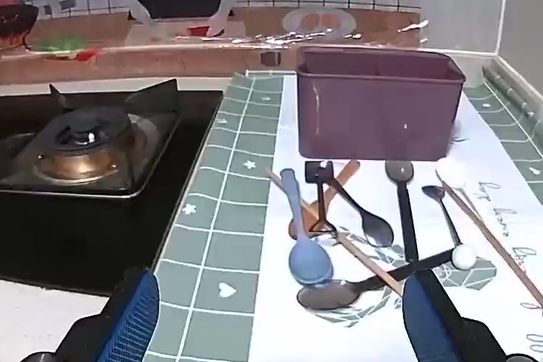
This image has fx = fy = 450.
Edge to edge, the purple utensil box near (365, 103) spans 18.1 cm.
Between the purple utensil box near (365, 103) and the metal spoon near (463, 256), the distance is 20.1 cm.
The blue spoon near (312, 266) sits 36.9 cm from the camera.
